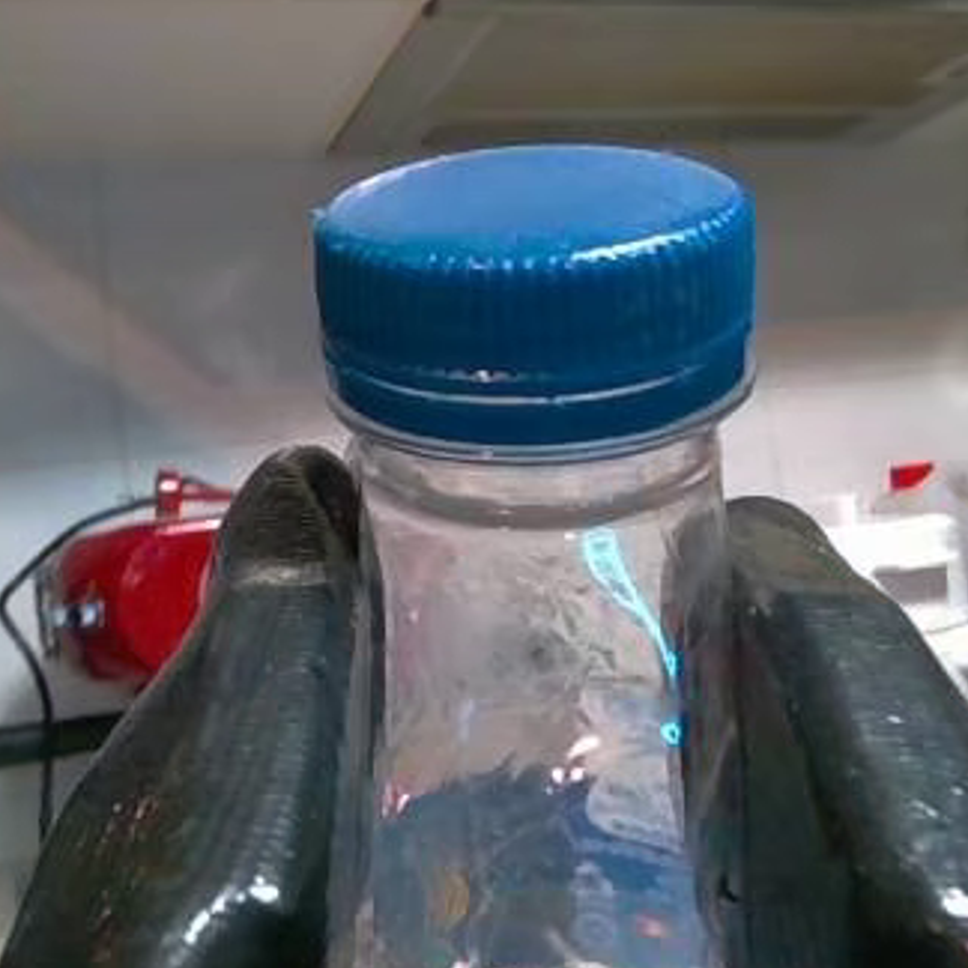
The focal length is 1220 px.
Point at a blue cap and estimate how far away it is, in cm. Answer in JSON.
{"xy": [533, 291], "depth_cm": 7.0}
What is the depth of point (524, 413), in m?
0.07
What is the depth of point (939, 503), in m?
1.01
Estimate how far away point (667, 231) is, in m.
0.07
